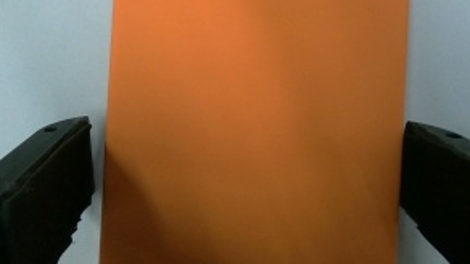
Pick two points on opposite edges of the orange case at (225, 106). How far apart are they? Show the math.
Real span ≈ 6.7 cm
Edges: (110, 101), (402, 114)
Span in the image = √((402 - 110)² + (114 - 101)²) = 292 px
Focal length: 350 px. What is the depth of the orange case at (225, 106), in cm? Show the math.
Depth = focal length · real span / span in the image = 350 · 6.7 / 292 = 8.0 cm
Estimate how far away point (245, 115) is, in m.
0.079
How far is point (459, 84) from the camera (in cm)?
9.9
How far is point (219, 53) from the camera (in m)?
0.083
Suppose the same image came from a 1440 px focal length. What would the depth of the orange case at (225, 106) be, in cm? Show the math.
Depth = focal length · real span / span in the image = 1440 · 6.7 / 292 = 33.0 cm
